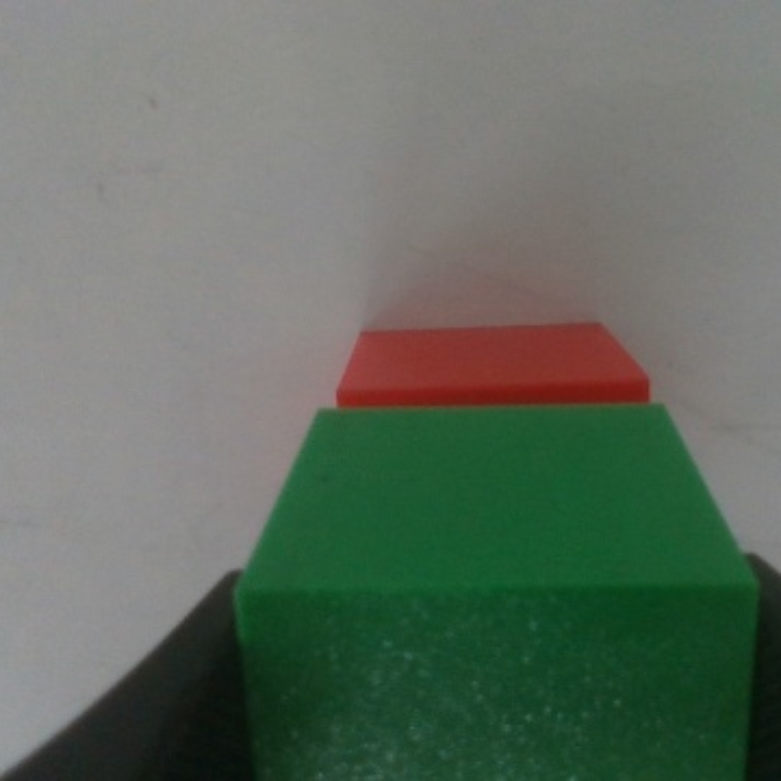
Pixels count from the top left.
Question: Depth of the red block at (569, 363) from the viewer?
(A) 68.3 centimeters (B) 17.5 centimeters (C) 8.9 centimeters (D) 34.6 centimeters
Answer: (B) 17.5 centimeters

